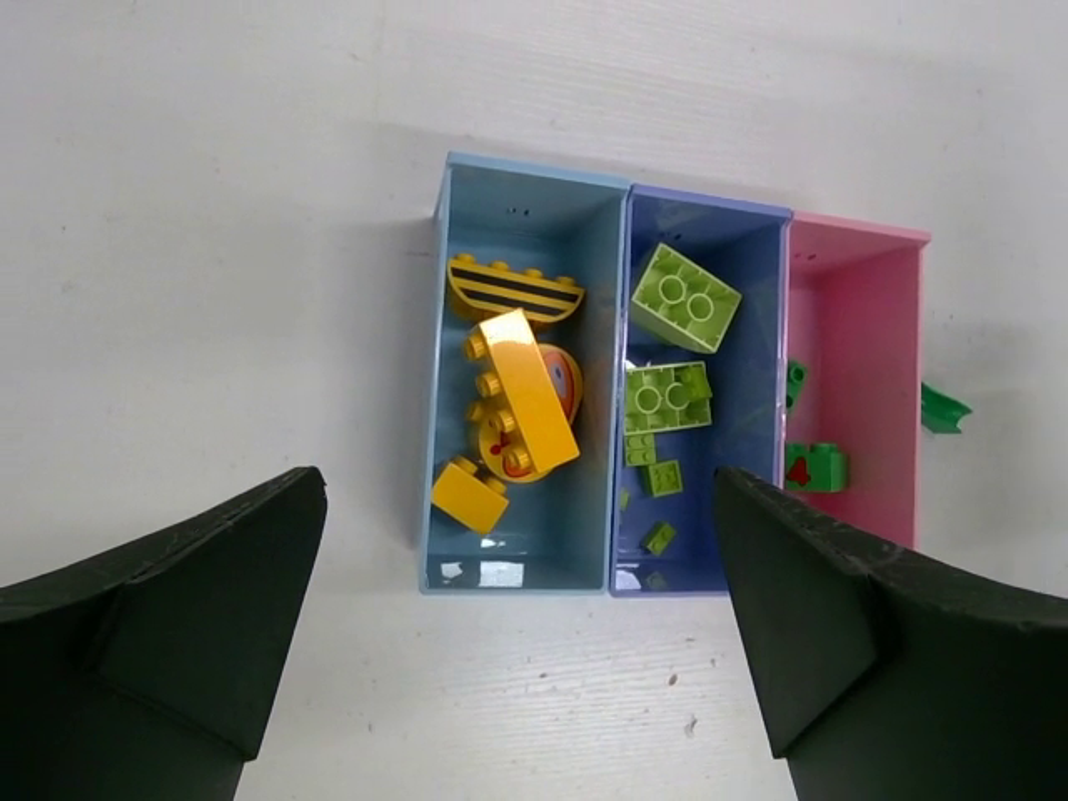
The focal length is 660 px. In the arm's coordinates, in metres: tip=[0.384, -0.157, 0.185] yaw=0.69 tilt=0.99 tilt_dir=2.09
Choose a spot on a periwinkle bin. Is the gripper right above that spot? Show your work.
Periwinkle bin: at (731, 237)
Going straight down, the gripper lands at: (446, 472)
Error right in the picture: about 0.132 m
Error up in the picture: about 0.109 m
Picture right, in the arm's axes = (cos(yaw), sin(yaw)) = (cos(0.69), sin(0.69)) = (0.771, 0.637)
Picture up, in the arm's axes = (-sin(yaw), cos(yaw)) = (-0.637, 0.771)
Move = error right * picture right + error up * picture up = 0.132 * (0.771, 0.637) + 0.109 * (-0.637, 0.771) = (0.032, 0.168) m
Target = tip + move = (0.384, -0.157) + (0.032, 0.168) = (0.416, 0.011) m
Distance to move = sqrt(0.032^2 + 0.168^2) = 0.171 m
Lined up (within 0.02 m)? 0.171 >= 0.02, so no
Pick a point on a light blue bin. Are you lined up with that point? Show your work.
Light blue bin: at (524, 216)
Going straight down, the gripper lands at: (446, 472)
Error right in the picture: about 0.034 m
Error up in the picture: about 0.117 m
Picture right, in the arm's axes = (cos(yaw), sin(yaw)) = (cos(0.69), sin(0.69)) = (0.771, 0.637)
Picture up, in the arm's axes = (-sin(yaw), cos(yaw)) = (-0.637, 0.771)
Move = error right * picture right + error up * picture up = 0.034 * (0.771, 0.637) + 0.117 * (-0.637, 0.771) = (-0.048, 0.112) m
Target = tip + move = (0.384, -0.157) + (-0.048, 0.112) = (0.336, -0.045) m
Distance to move = sqrt((-0.048)^2 + 0.112^2) = 0.122 m
Lined up (within 0.02 m)? 0.122 >= 0.02, so no
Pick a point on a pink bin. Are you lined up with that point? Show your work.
Pink bin: at (855, 271)
Going straight down, the gripper lands at: (446, 472)
Error right in the picture: about 0.210 m
Error up in the picture: about 0.103 m
Picture right, in the arm's axes = (cos(yaw), sin(yaw)) = (cos(0.69), sin(0.69)) = (0.771, 0.637)
Picture up, in the arm's axes = (-sin(yaw), cos(yaw)) = (-0.637, 0.771)
Move = error right * picture right + error up * picture up = 0.210 * (0.771, 0.637) + 0.103 * (-0.637, 0.771) = (0.096, 0.213) m
Target = tip + move = (0.384, -0.157) + (0.096, 0.213) = (0.480, 0.056) m
Distance to move = sqrt(0.096^2 + 0.213^2) = 0.234 m
Lined up (within 0.02 m)? 0.234 >= 0.02, so no
